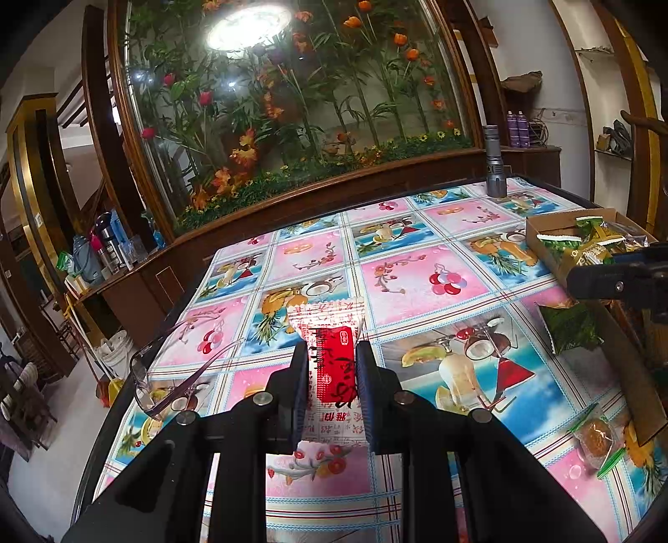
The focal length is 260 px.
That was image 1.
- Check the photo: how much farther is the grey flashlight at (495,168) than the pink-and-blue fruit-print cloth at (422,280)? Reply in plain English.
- 12.6 cm, approximately.
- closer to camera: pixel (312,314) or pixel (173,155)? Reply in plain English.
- Pixel (312,314).
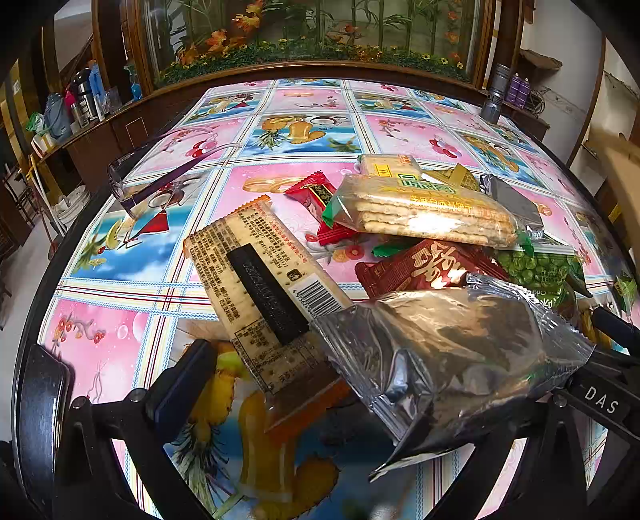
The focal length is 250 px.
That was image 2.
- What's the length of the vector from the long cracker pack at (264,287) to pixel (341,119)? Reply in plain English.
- Around 27.5 cm.
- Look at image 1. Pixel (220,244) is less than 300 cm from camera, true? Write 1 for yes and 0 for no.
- 1
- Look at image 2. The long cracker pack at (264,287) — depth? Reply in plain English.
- That's 11.2 cm.
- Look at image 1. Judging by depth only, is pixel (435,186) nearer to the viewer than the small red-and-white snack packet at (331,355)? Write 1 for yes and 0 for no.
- 0
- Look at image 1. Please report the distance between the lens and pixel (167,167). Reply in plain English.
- About 108.5 cm.
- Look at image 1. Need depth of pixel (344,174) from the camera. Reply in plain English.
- The depth is 117.3 cm.
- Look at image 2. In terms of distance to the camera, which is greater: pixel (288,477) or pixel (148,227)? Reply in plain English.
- Looks like pixel (148,227).
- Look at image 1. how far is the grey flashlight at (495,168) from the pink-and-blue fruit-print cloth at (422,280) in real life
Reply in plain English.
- That's roughly 34.5 cm.
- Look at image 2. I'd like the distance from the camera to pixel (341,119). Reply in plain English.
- The depth is 28.4 cm.
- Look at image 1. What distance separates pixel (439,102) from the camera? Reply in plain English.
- I'd estimate 108.1 cm.
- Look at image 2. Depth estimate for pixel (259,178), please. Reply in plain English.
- Estimated at 19.9 cm.
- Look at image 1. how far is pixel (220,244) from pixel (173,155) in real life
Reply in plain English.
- Straight line: 58.1 cm.
